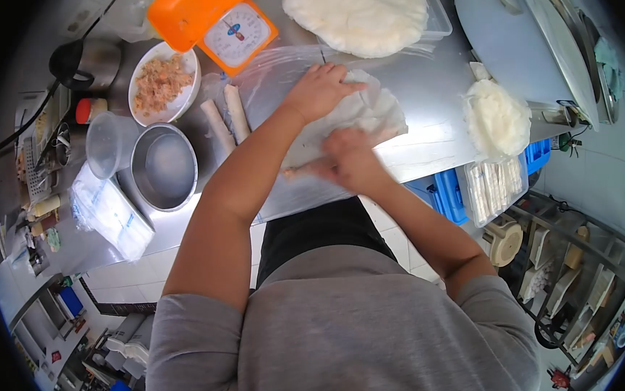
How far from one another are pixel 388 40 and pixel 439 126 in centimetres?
21.6

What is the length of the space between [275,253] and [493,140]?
1.826 feet

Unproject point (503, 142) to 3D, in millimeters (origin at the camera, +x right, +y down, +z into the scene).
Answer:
(488, -140, 399)

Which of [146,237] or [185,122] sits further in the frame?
[146,237]

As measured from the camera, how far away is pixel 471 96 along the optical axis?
37.8cm

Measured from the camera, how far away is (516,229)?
94.6cm

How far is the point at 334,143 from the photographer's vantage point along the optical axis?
0.364 m

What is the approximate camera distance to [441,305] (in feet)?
0.573

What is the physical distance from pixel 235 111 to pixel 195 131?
9.9cm

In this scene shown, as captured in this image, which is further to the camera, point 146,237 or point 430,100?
point 146,237

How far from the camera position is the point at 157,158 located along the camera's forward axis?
36.9cm

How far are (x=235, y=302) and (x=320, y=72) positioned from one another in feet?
1.184

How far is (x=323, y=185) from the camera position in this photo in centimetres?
44.7

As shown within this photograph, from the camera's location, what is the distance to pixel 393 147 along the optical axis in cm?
41.3

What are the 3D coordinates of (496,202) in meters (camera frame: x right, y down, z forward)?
(0.671, 0.023, 0.607)

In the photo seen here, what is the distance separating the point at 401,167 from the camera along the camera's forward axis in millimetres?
427

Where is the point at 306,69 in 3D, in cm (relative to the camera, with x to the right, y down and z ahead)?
(-1.4, -23.8, 37.1)

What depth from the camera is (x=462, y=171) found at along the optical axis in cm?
61.0

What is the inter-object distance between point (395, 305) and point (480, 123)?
0.458 metres

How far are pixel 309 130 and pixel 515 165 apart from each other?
32.38 inches
